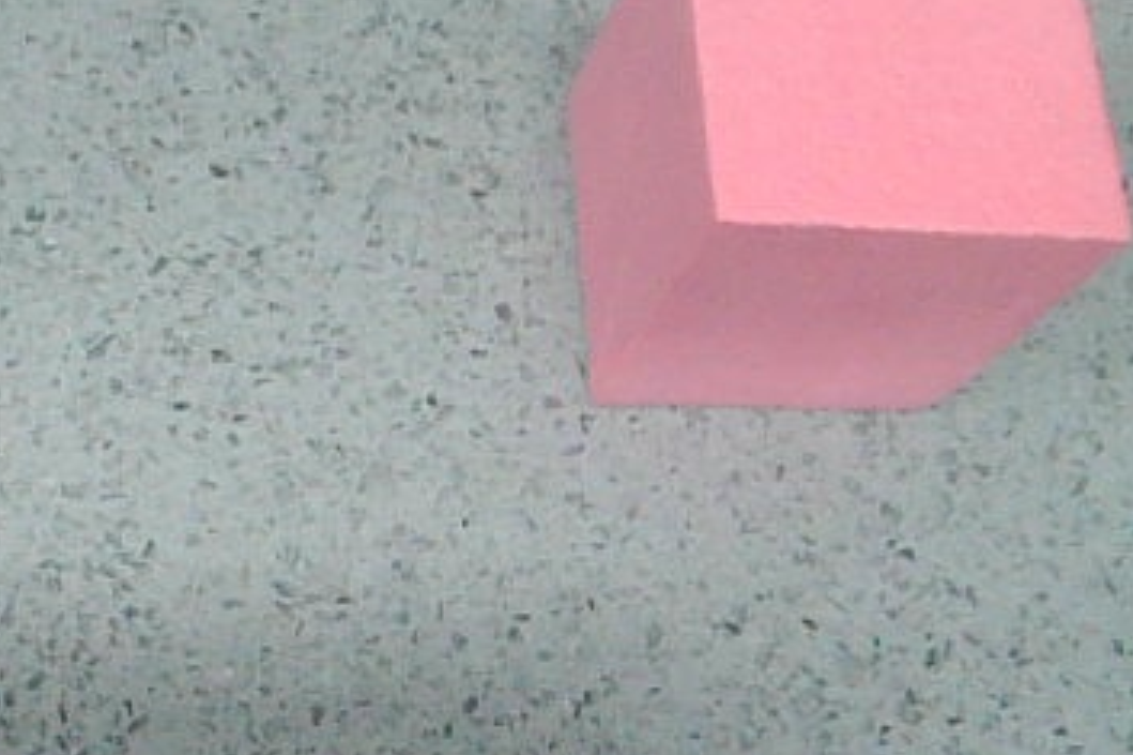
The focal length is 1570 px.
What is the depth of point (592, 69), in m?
0.262
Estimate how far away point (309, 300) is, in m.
0.260
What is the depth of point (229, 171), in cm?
26.5
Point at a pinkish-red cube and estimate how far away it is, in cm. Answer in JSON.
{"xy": [842, 139], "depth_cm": 21.4}
